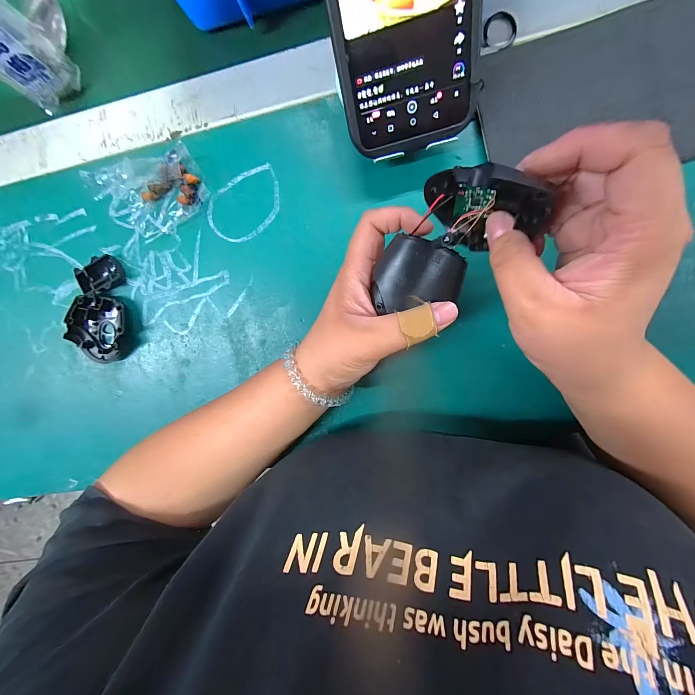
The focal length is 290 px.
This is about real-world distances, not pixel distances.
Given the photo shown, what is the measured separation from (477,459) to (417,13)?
27.0cm

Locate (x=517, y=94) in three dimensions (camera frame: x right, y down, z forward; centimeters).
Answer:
(12.2, -18.2, 21.0)

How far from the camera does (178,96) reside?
0.243 m

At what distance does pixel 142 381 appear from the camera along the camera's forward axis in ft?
0.922

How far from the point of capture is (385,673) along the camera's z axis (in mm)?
119

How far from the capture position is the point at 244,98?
23.8 centimetres

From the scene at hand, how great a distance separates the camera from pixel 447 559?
15.1 cm

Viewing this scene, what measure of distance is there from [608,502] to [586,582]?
0.046 metres

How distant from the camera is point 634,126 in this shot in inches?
4.28

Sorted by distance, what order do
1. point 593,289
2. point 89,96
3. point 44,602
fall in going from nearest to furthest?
point 593,289
point 44,602
point 89,96

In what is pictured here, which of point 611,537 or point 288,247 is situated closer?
point 611,537

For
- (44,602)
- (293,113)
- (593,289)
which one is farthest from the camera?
(293,113)

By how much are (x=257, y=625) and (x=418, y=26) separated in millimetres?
321

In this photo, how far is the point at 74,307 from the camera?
0.262 meters

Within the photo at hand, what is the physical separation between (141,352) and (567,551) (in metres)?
0.342

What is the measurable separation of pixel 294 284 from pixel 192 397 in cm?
14.5

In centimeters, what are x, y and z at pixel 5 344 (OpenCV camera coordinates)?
(-34.1, -0.3, 29.2)

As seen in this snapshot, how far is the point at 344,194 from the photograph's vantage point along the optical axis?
23.9 centimetres

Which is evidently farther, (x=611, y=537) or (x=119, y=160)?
(x=119, y=160)

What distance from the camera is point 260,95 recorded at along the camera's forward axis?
0.238 metres

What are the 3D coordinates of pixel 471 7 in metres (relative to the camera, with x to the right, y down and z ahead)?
(0.069, -0.189, 0.162)

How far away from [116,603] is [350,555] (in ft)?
0.419
